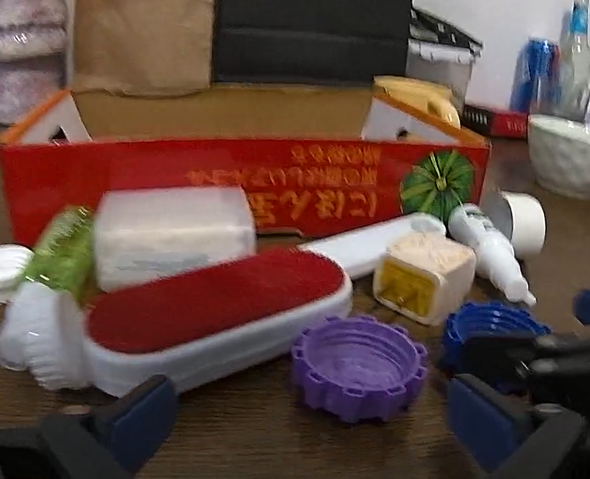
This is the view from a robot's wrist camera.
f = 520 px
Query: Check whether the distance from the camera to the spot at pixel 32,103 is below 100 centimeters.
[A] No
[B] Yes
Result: B
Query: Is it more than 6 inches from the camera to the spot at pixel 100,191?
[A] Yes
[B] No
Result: A
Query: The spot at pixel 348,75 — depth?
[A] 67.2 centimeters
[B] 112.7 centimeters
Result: A
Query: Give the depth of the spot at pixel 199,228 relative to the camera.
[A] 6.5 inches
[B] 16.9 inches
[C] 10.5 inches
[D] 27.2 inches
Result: C
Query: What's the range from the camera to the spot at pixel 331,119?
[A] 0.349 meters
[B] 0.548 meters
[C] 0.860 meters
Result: B
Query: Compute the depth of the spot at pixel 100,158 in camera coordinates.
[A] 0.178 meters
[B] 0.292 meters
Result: B
